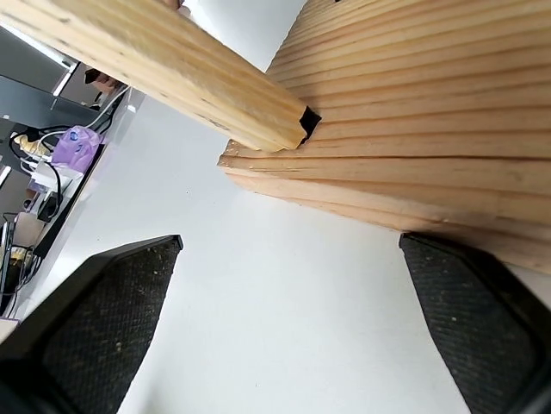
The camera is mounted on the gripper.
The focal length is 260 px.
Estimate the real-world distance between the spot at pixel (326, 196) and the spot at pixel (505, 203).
Around 5.8 cm.
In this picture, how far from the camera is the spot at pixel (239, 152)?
Around 15.3 cm.
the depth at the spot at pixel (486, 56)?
Around 8.1 cm.
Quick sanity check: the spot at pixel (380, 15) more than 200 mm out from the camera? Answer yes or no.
No.
